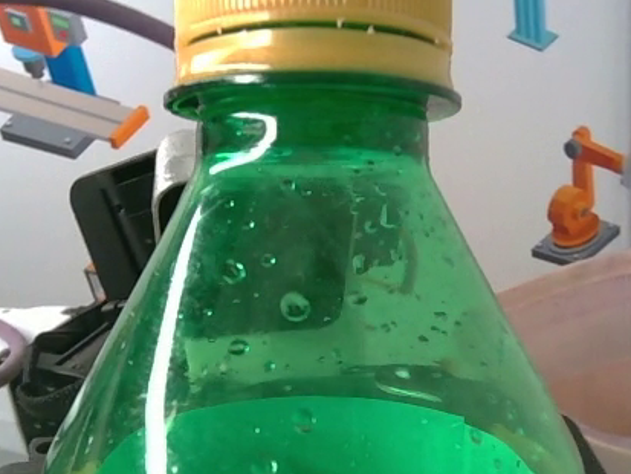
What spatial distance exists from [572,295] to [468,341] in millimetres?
510

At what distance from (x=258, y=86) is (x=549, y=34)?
727 mm

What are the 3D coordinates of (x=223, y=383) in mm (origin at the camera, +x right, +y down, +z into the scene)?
(-9, 14, 56)

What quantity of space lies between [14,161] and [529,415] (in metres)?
0.67

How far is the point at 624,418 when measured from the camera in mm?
558

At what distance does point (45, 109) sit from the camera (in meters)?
0.63

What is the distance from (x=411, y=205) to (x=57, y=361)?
219mm

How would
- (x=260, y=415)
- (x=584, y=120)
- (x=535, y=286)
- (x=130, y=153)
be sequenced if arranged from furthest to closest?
(x=584, y=120), (x=130, y=153), (x=535, y=286), (x=260, y=415)

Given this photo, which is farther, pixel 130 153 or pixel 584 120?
pixel 584 120

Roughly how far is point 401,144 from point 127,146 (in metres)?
0.62

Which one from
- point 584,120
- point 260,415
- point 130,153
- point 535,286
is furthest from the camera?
point 584,120

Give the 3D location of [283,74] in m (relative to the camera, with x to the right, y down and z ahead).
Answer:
(-0.004, -0.018, 0.068)

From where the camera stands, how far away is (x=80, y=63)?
0.62m

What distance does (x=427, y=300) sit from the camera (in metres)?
0.06

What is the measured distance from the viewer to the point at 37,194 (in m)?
0.65

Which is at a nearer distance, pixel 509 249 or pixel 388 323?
pixel 388 323

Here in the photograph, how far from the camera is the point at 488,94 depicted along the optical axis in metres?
0.71

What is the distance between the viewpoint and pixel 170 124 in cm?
65.7

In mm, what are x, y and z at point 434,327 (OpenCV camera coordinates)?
(12, 9, 61)

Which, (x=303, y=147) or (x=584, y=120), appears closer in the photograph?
(x=303, y=147)

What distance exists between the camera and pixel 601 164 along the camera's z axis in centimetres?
76.5

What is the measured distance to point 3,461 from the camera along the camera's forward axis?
28.38 inches

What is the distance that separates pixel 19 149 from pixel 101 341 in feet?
1.49
